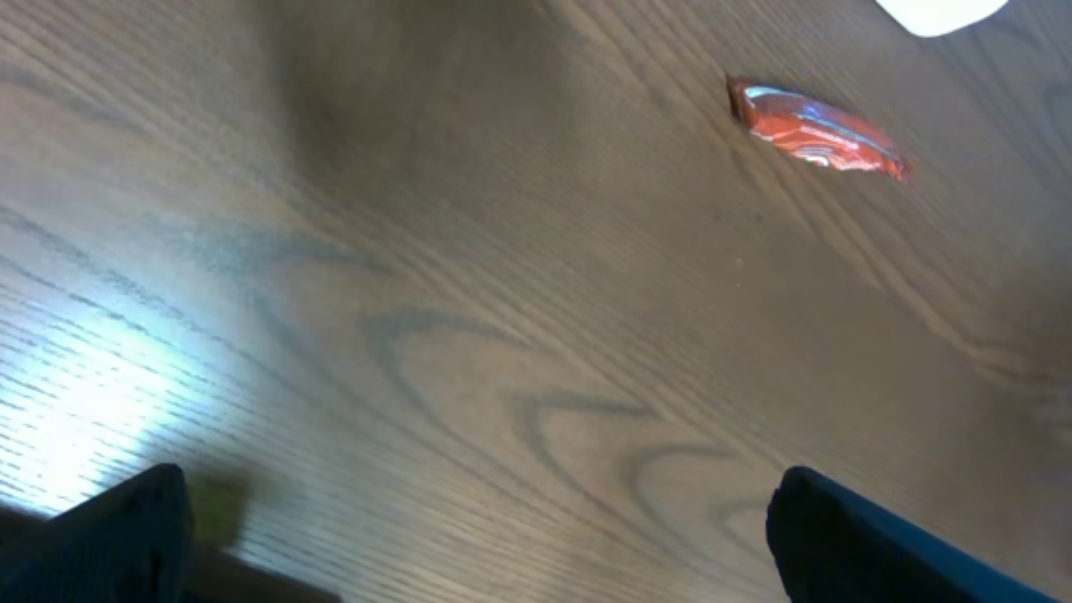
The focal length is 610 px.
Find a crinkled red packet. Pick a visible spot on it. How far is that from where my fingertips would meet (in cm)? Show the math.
Where the fingertips would meet: pixel (471, 499), depth ≈ 9.5 cm
Crinkled red packet: pixel (804, 126), depth ≈ 42.6 cm
Forward = object depth - fingertip depth = 42.6 - 9.5 = 33.1 cm
Right of the fingertips ≈ 23.1 cm
Down from the fingertips ≈ -14.6 cm
Distance = sqrt(forward^2 + right^2 + down^2) = sqrt(33.1^2 + 23.1^2 + (-14.6)^2) = 42.9 cm
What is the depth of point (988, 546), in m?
0.61
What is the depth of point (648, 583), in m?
0.45
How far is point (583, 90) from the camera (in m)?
0.38
